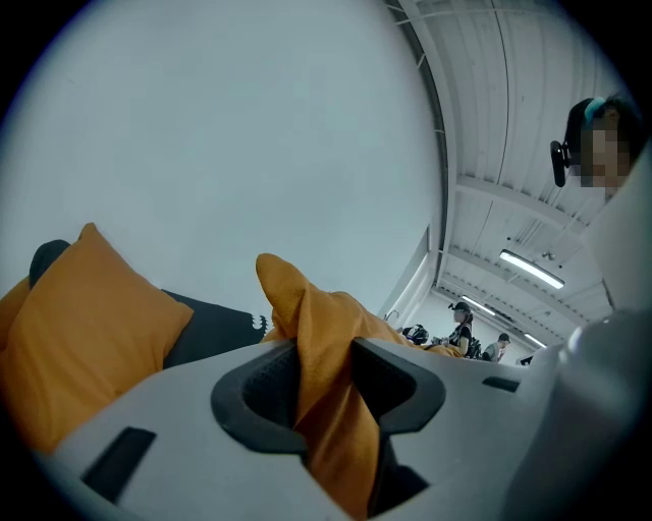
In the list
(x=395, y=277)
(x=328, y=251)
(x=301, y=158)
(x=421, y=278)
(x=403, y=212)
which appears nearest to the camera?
(x=301, y=158)

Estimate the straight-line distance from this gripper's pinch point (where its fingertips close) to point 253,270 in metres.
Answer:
0.507

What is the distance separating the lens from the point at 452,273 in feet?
11.720

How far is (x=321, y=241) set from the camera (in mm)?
703

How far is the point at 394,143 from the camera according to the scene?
768 millimetres

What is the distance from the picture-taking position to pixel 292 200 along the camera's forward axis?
20.98 inches

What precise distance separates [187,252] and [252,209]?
0.785 ft

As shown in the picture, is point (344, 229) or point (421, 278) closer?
point (344, 229)

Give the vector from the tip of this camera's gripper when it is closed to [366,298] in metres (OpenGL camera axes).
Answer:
(0.348, -0.255, -1.180)

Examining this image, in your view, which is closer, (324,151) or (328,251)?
(324,151)

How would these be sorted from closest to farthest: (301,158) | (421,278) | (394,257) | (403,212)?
(301,158) → (403,212) → (394,257) → (421,278)

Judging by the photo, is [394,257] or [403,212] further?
[394,257]

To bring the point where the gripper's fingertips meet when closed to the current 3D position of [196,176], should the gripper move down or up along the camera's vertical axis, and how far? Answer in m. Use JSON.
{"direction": "up", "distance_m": 0.287}

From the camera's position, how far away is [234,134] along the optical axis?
32.3 centimetres

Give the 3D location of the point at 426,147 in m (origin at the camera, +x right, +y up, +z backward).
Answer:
(0.912, 1.050, -1.046)

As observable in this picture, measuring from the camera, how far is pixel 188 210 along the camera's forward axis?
0.332 meters

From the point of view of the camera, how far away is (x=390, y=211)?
1007mm

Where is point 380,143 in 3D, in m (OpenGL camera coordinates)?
(0.303, 0.653, -0.693)

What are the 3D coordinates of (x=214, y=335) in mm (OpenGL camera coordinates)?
(-370, -243, -425)

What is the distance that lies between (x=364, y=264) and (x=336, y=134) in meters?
0.771

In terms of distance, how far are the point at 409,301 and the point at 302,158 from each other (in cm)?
362.0

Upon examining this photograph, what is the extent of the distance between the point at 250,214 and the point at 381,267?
1.084 m

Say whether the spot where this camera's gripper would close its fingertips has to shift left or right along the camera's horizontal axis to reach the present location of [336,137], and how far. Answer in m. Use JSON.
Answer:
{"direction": "right", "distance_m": 0.040}

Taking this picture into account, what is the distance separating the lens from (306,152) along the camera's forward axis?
0.481 meters

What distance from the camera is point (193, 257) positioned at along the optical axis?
38.4 cm

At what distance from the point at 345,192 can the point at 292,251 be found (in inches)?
14.54

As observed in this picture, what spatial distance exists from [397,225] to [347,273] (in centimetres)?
61.5
